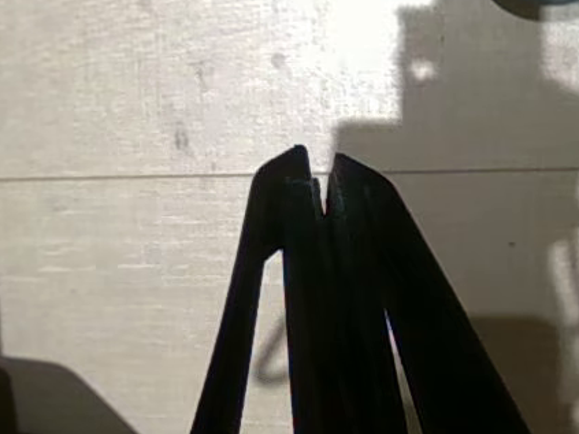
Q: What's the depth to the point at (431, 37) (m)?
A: The depth is 0.475m.
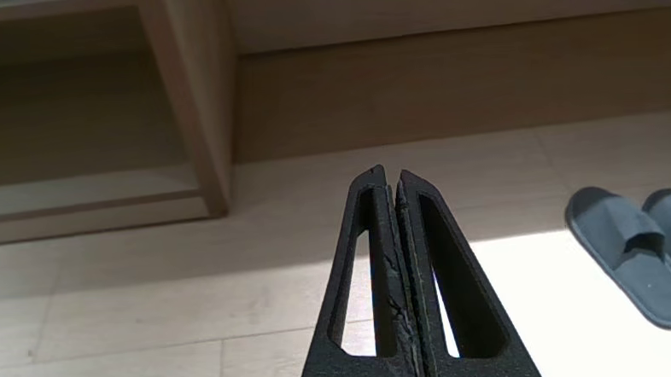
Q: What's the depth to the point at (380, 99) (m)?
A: The depth is 1.203m.
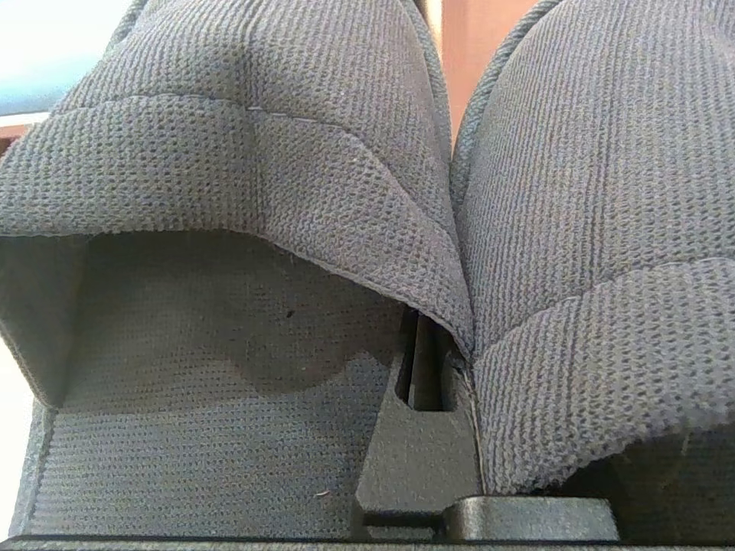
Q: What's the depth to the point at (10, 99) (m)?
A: The depth is 0.699m.
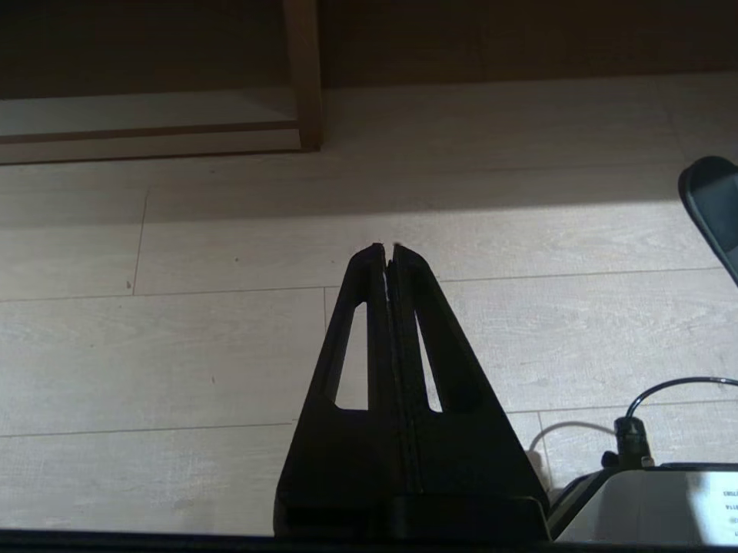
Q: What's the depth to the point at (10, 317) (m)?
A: The depth is 0.709m.
